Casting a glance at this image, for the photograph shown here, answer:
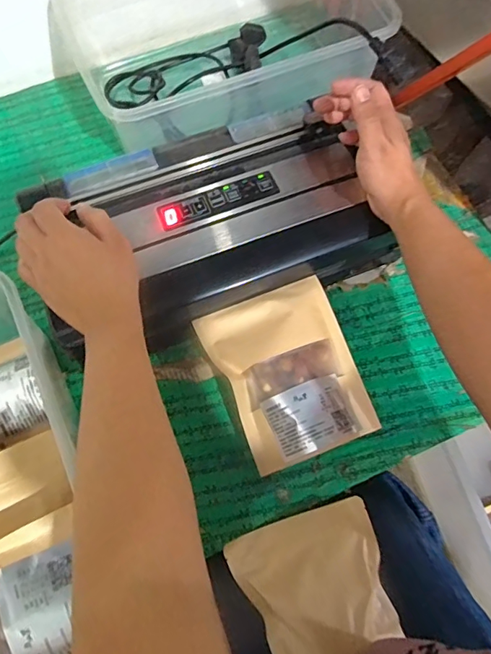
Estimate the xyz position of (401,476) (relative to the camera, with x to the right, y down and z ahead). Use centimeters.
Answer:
(32.0, 30.7, 97.0)

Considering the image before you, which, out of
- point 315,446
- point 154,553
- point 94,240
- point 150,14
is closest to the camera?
point 154,553

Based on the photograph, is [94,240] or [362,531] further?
[362,531]

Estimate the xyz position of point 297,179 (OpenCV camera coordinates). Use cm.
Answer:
(5.5, -15.6, 49.9)

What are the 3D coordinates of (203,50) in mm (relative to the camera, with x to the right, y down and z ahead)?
(-59, -391, 669)

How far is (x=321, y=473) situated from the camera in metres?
0.474

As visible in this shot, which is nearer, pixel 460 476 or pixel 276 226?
pixel 276 226

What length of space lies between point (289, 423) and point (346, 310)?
15.9 cm

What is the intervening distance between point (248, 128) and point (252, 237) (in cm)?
14.4

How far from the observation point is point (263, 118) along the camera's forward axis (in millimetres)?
547

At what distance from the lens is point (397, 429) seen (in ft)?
1.602

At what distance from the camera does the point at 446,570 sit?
497 mm

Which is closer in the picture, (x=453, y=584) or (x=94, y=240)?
(x=94, y=240)

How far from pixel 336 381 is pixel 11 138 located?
53.6 centimetres

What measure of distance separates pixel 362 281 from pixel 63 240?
0.330m

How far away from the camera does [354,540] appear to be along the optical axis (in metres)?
0.452

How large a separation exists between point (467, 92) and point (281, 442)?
501 mm

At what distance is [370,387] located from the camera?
50.6 cm

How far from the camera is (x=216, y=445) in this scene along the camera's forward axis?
0.485 m

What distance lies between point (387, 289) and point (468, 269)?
0.166 m

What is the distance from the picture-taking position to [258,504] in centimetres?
46.2

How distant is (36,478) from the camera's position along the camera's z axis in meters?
0.388

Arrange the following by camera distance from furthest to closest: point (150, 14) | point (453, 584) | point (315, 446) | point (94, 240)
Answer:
point (150, 14), point (453, 584), point (315, 446), point (94, 240)
